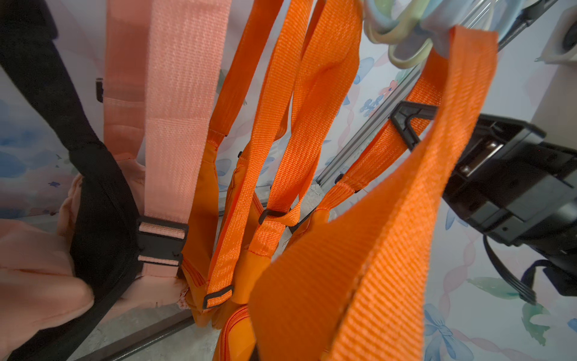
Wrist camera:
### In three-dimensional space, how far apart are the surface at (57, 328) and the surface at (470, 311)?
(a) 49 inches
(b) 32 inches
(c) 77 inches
(b) 32 inches

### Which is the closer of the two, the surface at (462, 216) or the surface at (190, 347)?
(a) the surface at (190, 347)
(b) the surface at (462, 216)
(b) the surface at (462, 216)

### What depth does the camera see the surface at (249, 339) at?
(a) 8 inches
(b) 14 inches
(a) 8 inches

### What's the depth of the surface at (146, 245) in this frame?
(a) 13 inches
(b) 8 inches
(b) 8 inches

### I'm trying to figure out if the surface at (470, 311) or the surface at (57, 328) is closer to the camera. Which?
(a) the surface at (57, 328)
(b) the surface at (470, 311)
(a) the surface at (57, 328)

